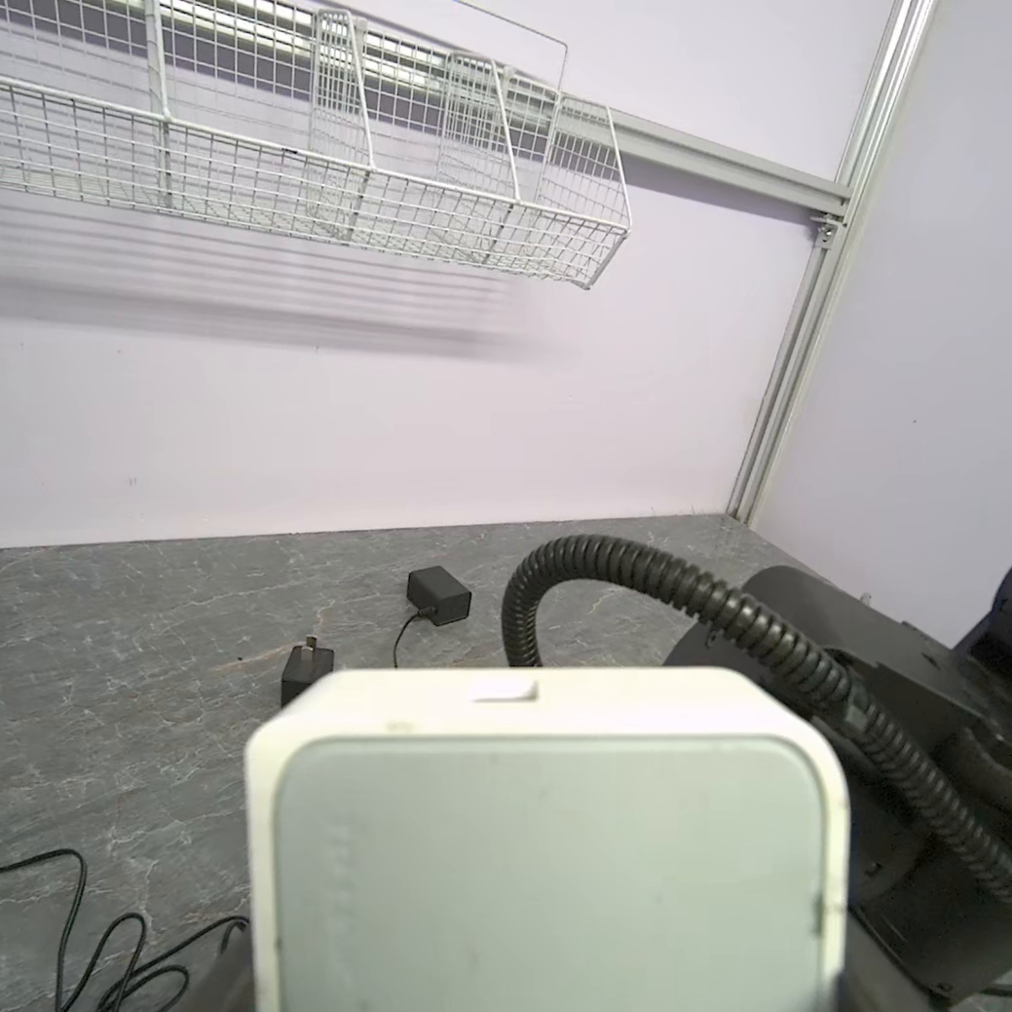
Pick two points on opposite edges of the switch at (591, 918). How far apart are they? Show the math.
Actual size ≈ 6.8 cm
Opposite edges: (249, 918), (845, 918)
Apparent size = 845 − 249 = 596 px
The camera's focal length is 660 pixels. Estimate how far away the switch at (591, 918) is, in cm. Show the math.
Distance = focal length × actual size ÷ apparent size = 660 × 6.8 ÷ 596 = 7.5 cm
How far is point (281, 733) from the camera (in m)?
0.074
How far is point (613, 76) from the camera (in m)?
0.620
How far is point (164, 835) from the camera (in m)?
0.346
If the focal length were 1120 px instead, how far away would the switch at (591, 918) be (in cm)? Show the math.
Distance = focal length × actual size ÷ apparent size = 1120 × 6.8 ÷ 596 = 12.8 cm
